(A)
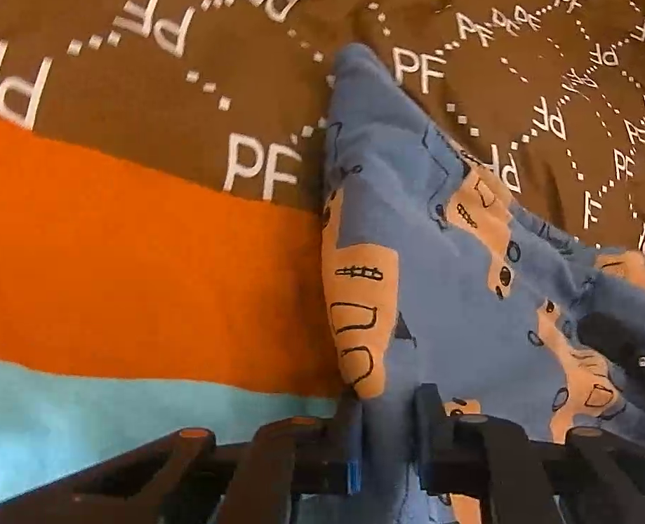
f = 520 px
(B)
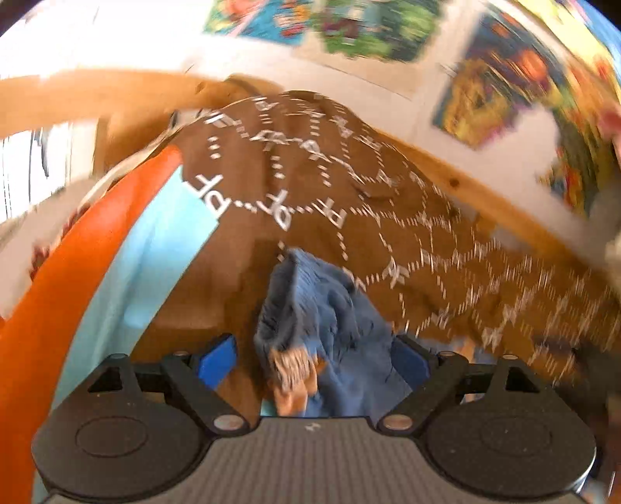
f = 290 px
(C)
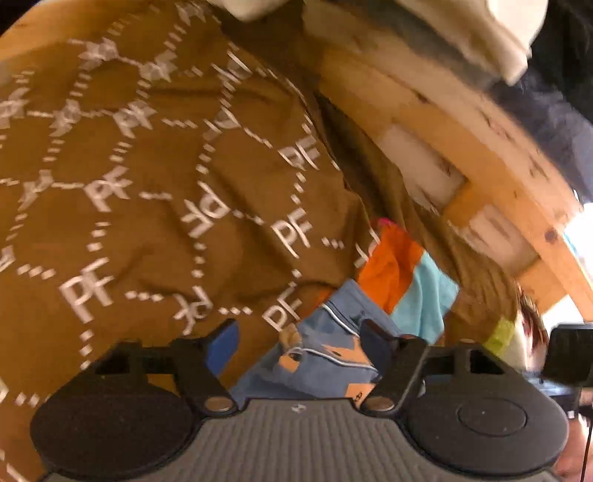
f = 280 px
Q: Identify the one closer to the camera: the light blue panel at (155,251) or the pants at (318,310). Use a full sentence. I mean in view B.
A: Of the light blue panel at (155,251) and the pants at (318,310), the shallower in depth is the light blue panel.
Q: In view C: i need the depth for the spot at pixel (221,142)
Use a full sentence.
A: The scene depth at the spot at pixel (221,142) is 18 cm.
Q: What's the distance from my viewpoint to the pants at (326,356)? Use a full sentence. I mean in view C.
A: Relative to the camera, the pants at (326,356) sit at a depth of 18 cm.
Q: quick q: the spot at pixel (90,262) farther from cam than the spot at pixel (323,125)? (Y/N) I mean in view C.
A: N
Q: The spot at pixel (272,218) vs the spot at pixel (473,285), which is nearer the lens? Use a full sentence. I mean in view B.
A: Looking at the spot at pixel (272,218) and the spot at pixel (473,285), what sits nearer the lens is the spot at pixel (272,218).
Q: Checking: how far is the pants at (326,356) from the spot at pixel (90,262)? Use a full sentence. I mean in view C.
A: The distance of the pants at (326,356) from the spot at pixel (90,262) is about 17 cm.
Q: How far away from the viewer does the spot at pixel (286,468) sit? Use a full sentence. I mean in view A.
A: The depth of the spot at pixel (286,468) is 8 cm.
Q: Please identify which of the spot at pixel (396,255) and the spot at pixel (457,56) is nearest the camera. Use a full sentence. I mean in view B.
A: Of the spot at pixel (396,255) and the spot at pixel (457,56), the lower depth value goes to the spot at pixel (396,255).
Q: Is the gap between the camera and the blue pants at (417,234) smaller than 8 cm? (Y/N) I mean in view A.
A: N
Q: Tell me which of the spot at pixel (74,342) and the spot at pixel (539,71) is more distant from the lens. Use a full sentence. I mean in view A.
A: Of the spot at pixel (74,342) and the spot at pixel (539,71), the one sitting further away is the spot at pixel (539,71).
